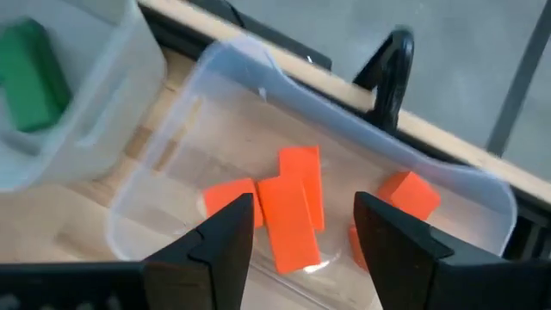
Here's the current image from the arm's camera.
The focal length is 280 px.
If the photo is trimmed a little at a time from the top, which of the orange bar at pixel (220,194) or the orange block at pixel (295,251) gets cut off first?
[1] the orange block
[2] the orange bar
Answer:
[2]
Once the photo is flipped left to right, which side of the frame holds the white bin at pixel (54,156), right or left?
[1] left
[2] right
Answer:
[2]
